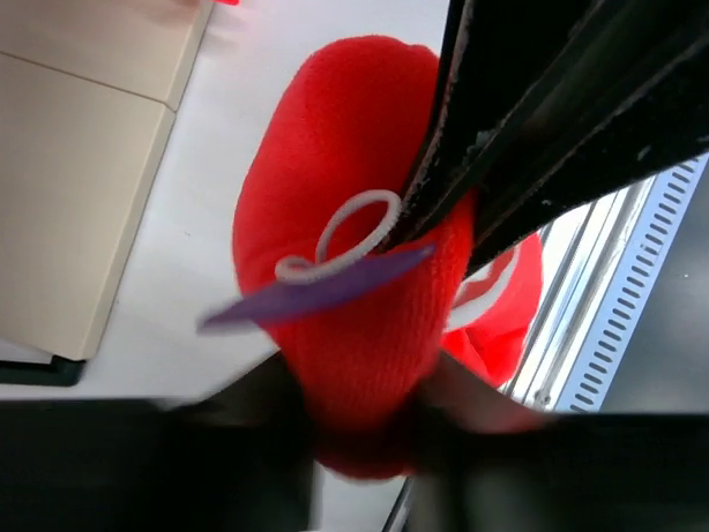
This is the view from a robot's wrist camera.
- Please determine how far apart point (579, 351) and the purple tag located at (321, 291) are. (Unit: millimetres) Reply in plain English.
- Measured in 3D, the distance from point (579, 351) to the purple tag located at (321, 291) is 395 mm.
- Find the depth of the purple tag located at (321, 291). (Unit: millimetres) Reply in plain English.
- The purple tag located at (321, 291) has a depth from the camera of 91 mm.
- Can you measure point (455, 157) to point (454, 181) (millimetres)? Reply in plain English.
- The 3D distance between point (455, 157) and point (454, 181) comes to 5 mm.
